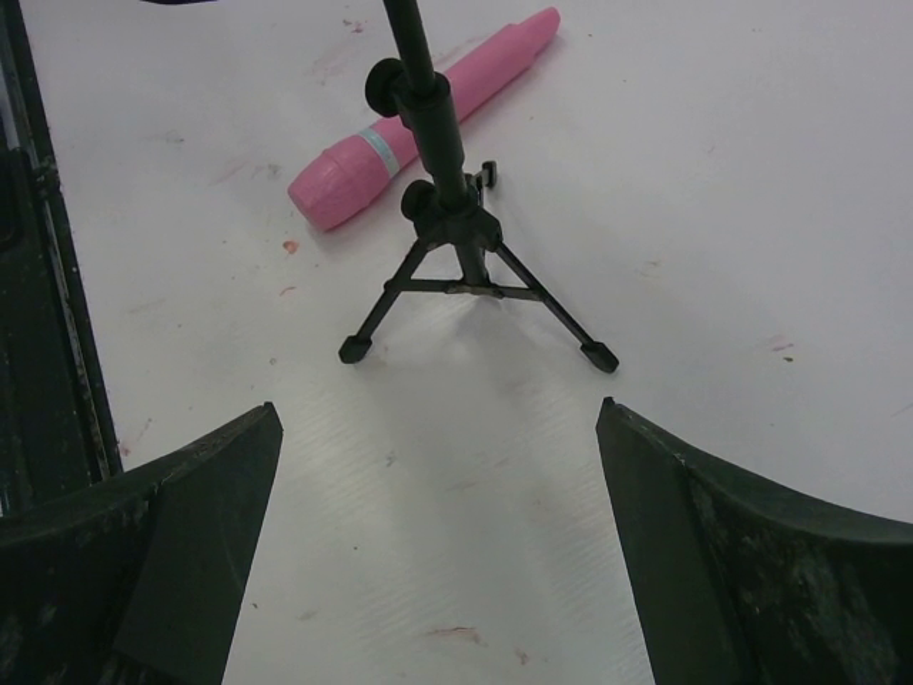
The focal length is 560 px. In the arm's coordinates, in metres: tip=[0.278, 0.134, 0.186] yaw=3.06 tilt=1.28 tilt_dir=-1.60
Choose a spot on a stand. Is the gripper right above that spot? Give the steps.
Stand: pixel (445, 210)
Where the gripper would land: (503, 503)
Offset right in the picture ≈ -0.013 m
Offset up in the picture ≈ 0.125 m
Picture right, in the arm's axes = (cos(yaw), sin(yaw)) = (cos(3.06), sin(3.06)) = (-0.997, 0.082)
Picture up, in the arm's axes = (-sin(yaw), cos(yaw)) = (-0.082, -0.997)
Move = offset right × picture right + offset up × picture up = -0.013 × (-0.997, 0.082) + 0.125 × (-0.082, -0.997) = (0.003, -0.126) m
Goal = tip + move = (0.278, 0.134) + (0.003, -0.126) = (0.281, 0.008) m
Length of the move = √(0.003² + (-0.126)²) = 0.126 m
Lined up (within 0.02 m)? 0.126 ≥ 0.02, so no
